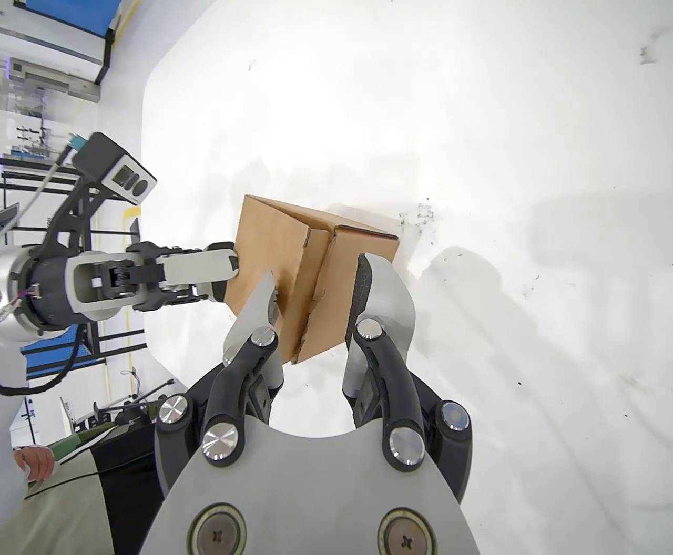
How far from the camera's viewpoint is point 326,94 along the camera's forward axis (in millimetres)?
214

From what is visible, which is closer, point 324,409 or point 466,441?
point 466,441

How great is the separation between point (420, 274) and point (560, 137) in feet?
0.352

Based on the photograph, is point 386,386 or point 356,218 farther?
point 356,218

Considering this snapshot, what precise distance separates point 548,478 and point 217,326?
358 mm

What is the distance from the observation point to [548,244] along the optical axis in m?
0.125

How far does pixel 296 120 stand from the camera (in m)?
0.238

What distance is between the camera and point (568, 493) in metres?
0.119

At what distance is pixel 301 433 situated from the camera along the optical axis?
255mm

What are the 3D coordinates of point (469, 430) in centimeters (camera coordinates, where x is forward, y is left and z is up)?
(6.3, -3.9, -4.2)

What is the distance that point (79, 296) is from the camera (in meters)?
0.167

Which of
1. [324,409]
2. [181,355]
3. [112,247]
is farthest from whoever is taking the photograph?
[112,247]

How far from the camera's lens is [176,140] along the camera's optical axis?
1.319 feet

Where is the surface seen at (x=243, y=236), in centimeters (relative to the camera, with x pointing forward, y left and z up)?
(17.2, 5.2, 2.4)

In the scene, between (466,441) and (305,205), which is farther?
(305,205)

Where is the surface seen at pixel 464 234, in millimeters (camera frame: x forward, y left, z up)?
(152, -89, 23)

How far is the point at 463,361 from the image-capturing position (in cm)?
15.6

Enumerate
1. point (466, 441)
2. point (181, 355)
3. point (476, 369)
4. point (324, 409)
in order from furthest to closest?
point (181, 355) → point (324, 409) → point (476, 369) → point (466, 441)

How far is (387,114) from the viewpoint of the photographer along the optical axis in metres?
0.180

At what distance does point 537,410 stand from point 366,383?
0.425 feet

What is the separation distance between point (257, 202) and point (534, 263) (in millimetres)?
164

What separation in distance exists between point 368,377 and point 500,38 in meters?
0.201

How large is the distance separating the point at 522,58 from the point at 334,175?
0.142 metres
